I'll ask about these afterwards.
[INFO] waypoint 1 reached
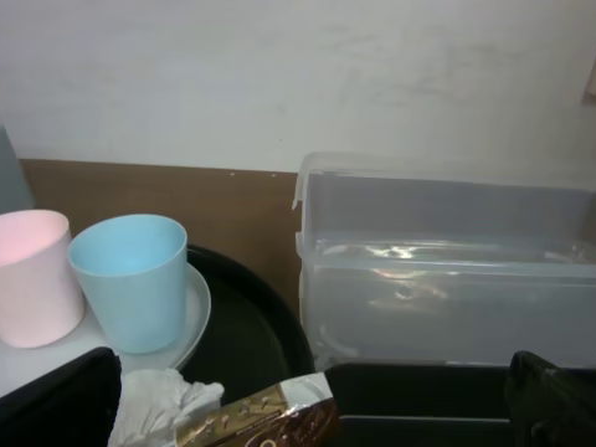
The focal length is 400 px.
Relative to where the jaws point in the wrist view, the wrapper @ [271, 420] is 9.8 centimeters down.
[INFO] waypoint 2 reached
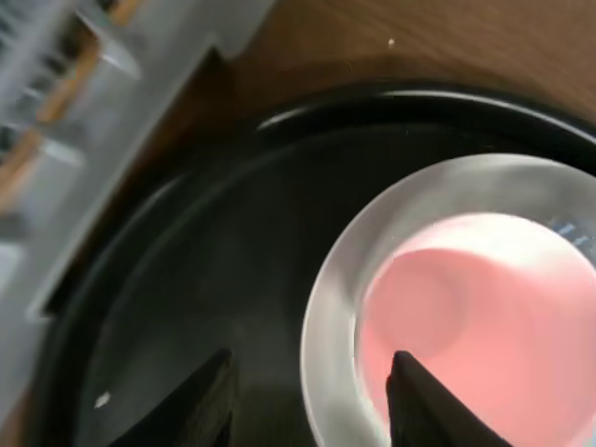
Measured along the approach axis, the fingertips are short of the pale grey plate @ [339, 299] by 9.4 centimeters.
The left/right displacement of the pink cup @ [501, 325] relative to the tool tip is 9.7 centimeters right.
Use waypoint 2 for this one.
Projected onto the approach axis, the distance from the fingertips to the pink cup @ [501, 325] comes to 9.5 centimeters.
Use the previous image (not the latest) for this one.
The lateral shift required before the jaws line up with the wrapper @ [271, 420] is 1.9 centimeters left.
